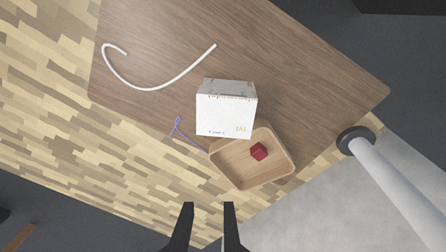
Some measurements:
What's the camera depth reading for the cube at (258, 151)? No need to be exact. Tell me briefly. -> The scene depth at the cube at (258, 151) is 49cm.
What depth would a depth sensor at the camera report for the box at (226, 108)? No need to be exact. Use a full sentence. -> Relative to the camera, the box at (226, 108) sits at a depth of 35cm.
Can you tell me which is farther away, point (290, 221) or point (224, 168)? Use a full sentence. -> Between point (290, 221) and point (224, 168), the greater distance from the camera belongs to point (290, 221).
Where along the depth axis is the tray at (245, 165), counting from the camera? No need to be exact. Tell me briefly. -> The tray at (245, 165) sits 56cm from the camera.
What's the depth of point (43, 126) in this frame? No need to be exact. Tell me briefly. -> Point (43, 126) is at a depth of 53cm.
